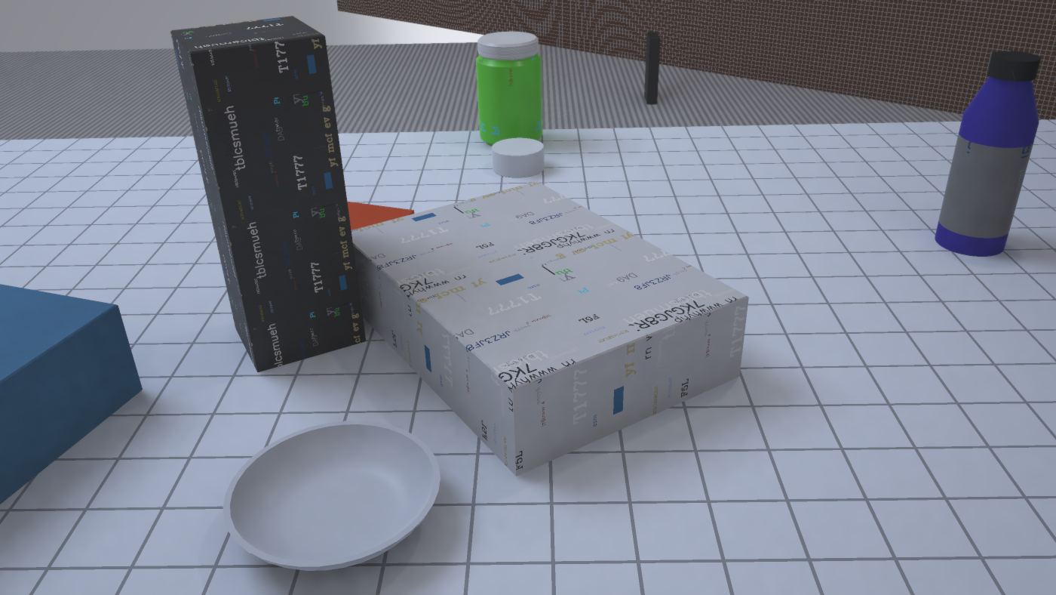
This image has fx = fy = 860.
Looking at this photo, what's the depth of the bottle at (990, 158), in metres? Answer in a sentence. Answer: As far as I can tell, the bottle at (990, 158) is 0.595 m from the camera.
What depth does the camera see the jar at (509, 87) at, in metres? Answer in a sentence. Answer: From the lens, the jar at (509, 87) is about 0.818 m away.
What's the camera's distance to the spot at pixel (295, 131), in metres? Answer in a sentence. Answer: The distance from the camera to the spot at pixel (295, 131) is 0.466 m.
